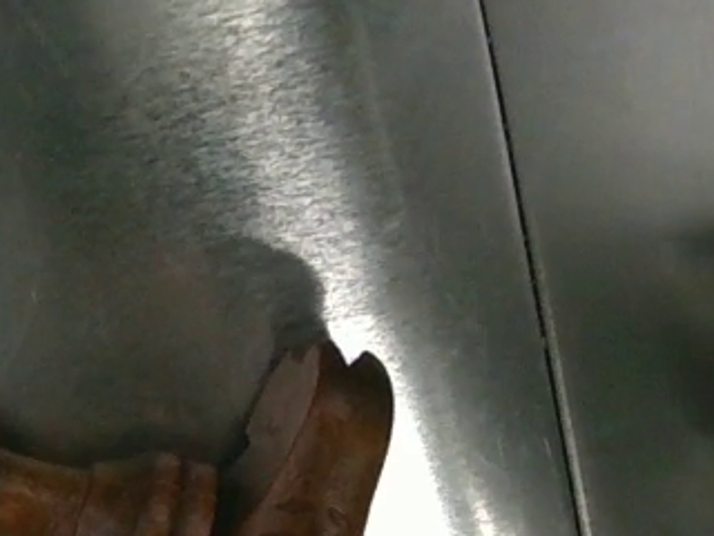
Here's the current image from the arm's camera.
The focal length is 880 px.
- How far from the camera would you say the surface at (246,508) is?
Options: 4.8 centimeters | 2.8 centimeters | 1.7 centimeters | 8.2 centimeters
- 8.2 centimeters
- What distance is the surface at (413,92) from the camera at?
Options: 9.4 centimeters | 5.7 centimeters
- 9.4 centimeters
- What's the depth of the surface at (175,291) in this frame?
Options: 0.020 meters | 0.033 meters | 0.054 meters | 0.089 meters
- 0.089 meters
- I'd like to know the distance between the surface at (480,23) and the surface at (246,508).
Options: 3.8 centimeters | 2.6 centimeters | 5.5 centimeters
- 5.5 centimeters
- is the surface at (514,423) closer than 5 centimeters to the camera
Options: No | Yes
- No
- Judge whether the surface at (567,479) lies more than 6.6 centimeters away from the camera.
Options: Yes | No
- Yes
